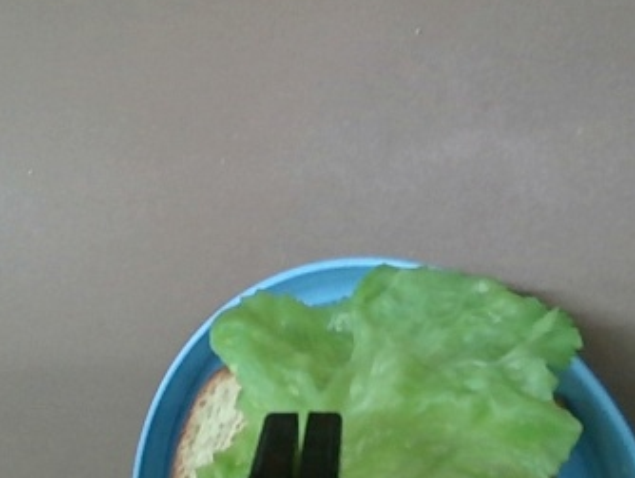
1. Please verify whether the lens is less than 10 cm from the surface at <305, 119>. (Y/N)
N
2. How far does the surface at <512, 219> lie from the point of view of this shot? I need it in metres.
Roughly 0.265 m
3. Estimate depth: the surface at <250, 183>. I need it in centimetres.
Roughly 31.3 cm
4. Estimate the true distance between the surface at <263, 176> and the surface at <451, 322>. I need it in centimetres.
Roughly 13.9 cm
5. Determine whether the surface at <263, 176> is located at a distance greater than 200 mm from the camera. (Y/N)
Y
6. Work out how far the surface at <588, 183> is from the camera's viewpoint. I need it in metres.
Roughly 0.254 m
